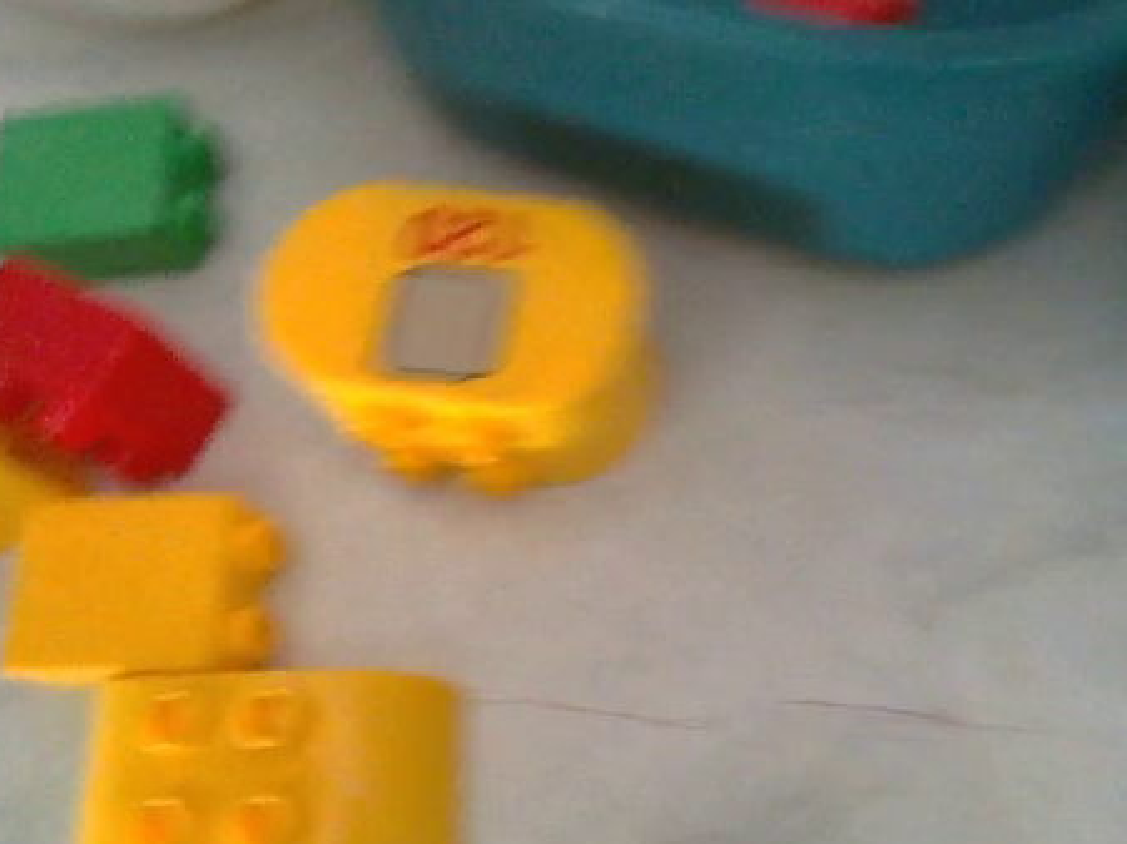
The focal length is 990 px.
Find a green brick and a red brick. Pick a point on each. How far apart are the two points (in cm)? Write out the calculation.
Green brick: pixel (96, 181), depth ≈ 19.0 cm
Red brick: pixel (83, 374), depth ≈ 15.9 cm
Difference across the image ≈ 4.6 cm
Depth difference = 19.0 − 15.9 = 3.1 cm
Total distance = √(difference across the image² + depth difference²) = √(4.6² + 3.1²) = 5.5 cm
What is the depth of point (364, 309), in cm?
15.6
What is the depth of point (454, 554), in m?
0.176
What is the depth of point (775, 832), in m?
0.157
